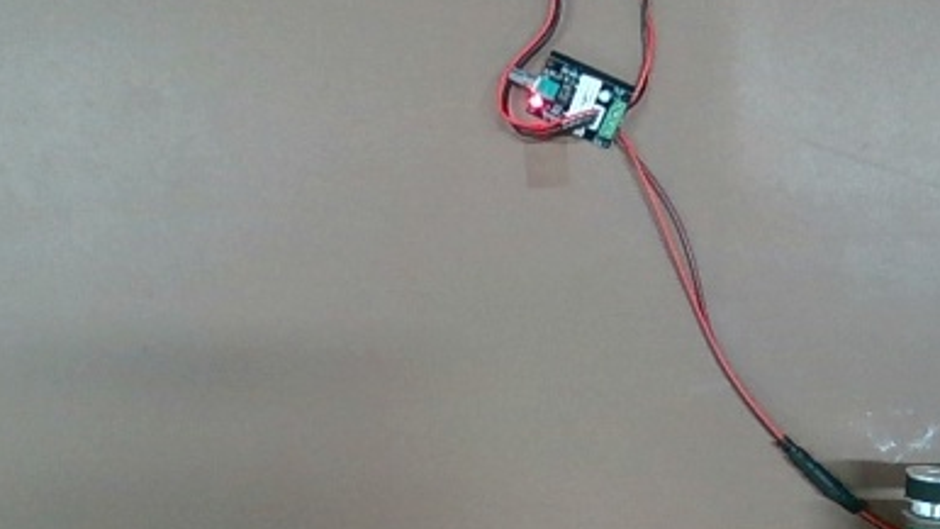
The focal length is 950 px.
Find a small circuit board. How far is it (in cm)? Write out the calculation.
Position in the image: (566, 88)
Endpoints: (536, 78), (622, 119)
Size in pixels = √((622 − 536)² + (119 − 78)²) = 95 px
Actual size ≈ 5.0 cm
Distance = focal length × actual size / size in pixels = 950 × 5.0 / 95 = 50.0 cm
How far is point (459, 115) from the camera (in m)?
0.51
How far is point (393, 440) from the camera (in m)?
0.54
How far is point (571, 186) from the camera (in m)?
0.51
